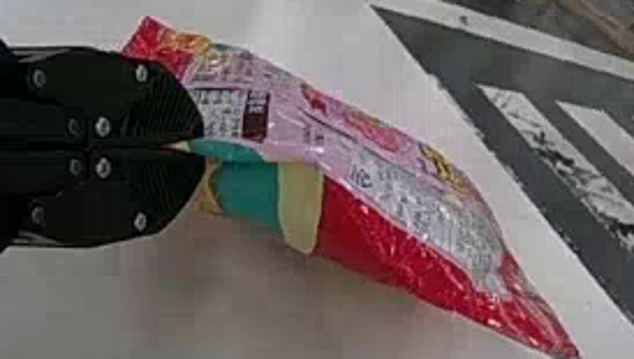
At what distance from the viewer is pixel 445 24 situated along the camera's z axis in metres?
3.522

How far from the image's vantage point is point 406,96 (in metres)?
0.512

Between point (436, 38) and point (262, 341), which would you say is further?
point (436, 38)

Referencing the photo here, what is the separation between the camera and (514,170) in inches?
86.70

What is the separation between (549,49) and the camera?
4189mm

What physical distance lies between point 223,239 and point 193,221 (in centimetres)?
2.0

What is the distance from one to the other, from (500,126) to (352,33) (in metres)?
2.127

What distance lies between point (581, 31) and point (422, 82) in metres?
6.065

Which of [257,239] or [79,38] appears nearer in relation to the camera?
[257,239]

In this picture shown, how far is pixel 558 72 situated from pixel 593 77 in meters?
0.615

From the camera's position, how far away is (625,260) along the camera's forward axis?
1971 millimetres

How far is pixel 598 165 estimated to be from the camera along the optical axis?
8.562ft

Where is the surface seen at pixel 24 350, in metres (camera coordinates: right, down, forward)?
(-0.112, 0.066, 0.208)

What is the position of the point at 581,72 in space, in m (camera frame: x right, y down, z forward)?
(2.234, -0.896, 4.008)

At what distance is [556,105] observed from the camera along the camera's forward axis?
3.117 m

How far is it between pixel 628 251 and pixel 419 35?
5.751 feet

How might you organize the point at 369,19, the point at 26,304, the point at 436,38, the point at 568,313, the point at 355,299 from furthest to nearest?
1. the point at 436,38
2. the point at 369,19
3. the point at 568,313
4. the point at 355,299
5. the point at 26,304

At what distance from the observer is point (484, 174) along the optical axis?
449 millimetres

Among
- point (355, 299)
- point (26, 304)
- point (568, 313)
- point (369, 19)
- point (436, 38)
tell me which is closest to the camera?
point (26, 304)

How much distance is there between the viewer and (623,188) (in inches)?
98.89

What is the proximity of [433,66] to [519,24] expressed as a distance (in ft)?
7.285

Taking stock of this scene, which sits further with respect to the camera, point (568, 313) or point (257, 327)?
point (568, 313)

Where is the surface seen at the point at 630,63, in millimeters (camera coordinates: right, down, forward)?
(3517, -1294, 5269)
